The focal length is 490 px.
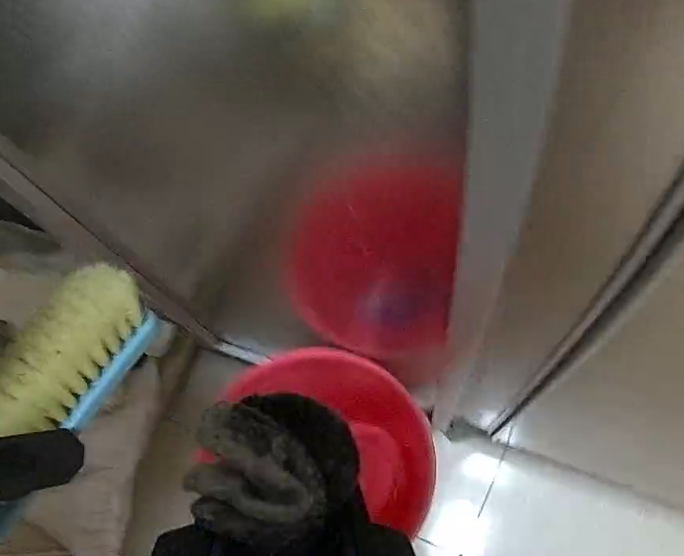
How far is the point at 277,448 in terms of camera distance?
96mm

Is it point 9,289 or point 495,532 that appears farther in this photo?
point 495,532

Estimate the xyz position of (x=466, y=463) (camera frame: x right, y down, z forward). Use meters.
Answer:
(0.179, 0.250, 0.624)

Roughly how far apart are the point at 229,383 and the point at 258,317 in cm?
29.8

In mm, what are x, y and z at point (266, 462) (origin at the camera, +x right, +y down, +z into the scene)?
(-15, 37, 92)

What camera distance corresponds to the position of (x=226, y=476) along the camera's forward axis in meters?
0.09

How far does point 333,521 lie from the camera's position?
0.309 ft

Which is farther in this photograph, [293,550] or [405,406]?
[405,406]

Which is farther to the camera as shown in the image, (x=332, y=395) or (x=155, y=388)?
(x=155, y=388)

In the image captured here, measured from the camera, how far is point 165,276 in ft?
1.43

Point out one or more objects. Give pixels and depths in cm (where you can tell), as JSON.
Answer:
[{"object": "balled-up grey sock", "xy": [274, 476], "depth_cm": 9.0}, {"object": "red basin", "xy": [390, 428]}]

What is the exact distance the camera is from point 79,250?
1.304ft

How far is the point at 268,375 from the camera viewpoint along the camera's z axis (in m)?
0.44

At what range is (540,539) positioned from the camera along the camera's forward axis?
567 mm

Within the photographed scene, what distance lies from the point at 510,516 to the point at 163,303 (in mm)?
535

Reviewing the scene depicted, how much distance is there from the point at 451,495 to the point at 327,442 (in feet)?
1.94

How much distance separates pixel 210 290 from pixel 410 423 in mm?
220

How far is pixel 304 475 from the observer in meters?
0.09
